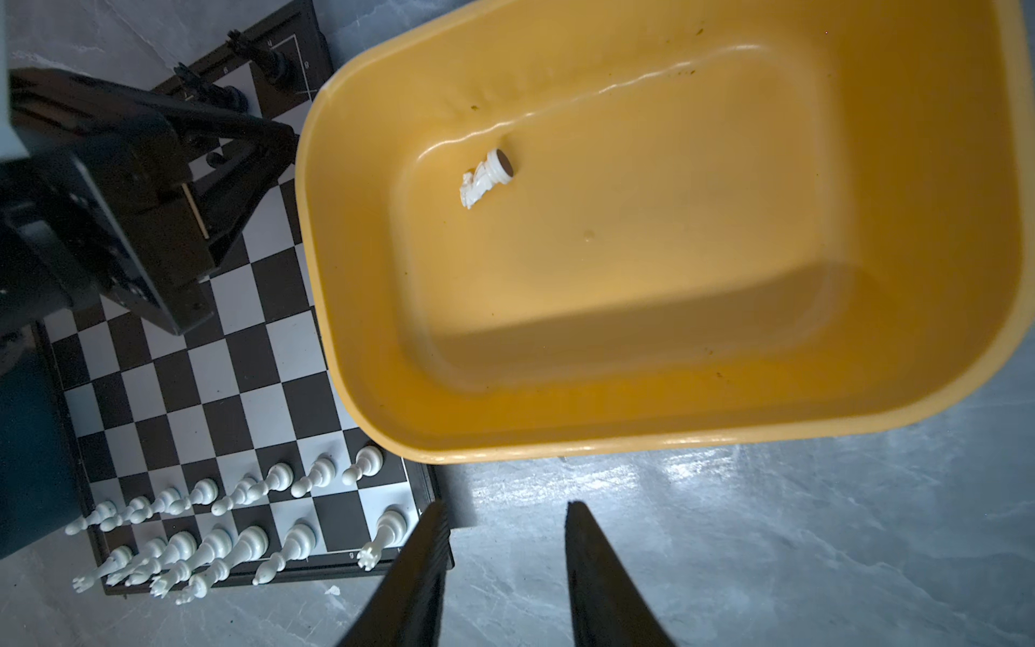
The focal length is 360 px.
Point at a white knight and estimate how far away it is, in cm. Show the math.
Location: (484, 177)
Edge pixels: (460, 193), (508, 161)
Size in the image = √((508 - 460)² + (193 - 161)²) = 58 px
Actual size ≈ 3.1 cm
Distance from the camera = focal length · actual size / size in the image = 360 · 3.1 / 58 = 19.2 cm
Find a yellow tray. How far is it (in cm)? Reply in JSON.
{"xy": [313, 224], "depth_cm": 16.3}
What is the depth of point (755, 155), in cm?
16.9
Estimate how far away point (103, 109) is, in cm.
11.2
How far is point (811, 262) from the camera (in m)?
0.17
